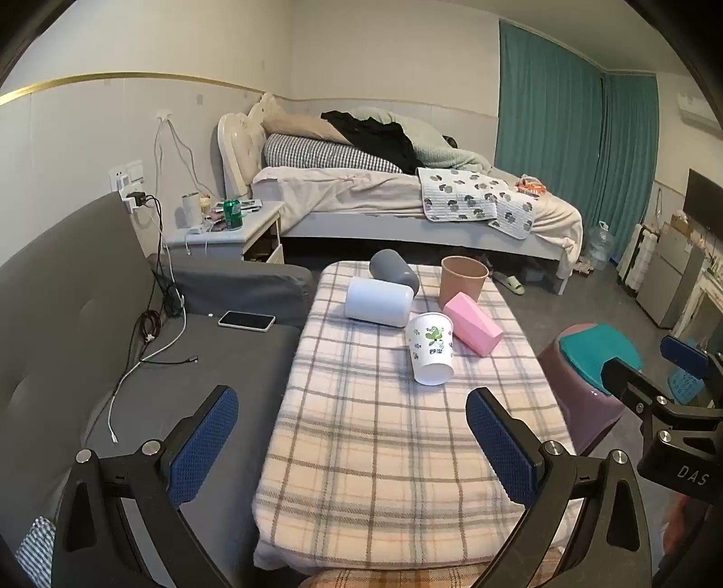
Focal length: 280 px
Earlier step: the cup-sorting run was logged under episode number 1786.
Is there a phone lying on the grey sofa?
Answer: Yes
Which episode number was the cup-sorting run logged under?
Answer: 1786
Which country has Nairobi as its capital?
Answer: Kenya
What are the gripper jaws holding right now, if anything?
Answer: Nothing
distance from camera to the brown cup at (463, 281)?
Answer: 1.4 ft
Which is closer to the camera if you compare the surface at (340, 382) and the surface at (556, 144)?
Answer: The surface at (340, 382)
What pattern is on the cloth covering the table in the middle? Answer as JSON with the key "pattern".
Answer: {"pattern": "plaid"}
